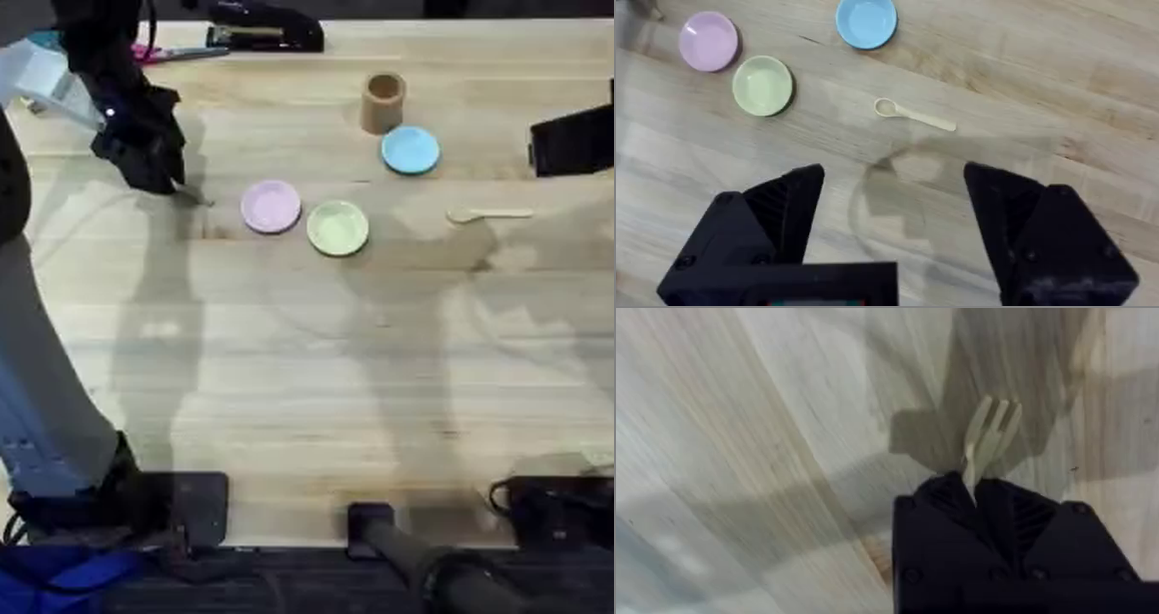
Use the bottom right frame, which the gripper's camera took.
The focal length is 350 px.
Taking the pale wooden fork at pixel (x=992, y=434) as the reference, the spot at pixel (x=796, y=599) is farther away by 8 cm.
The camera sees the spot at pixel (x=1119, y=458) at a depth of 20 cm.
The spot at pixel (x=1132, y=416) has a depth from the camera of 18 cm.
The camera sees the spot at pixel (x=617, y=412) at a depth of 18 cm.
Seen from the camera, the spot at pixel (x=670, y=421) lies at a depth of 18 cm.
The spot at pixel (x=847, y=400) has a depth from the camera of 18 cm.
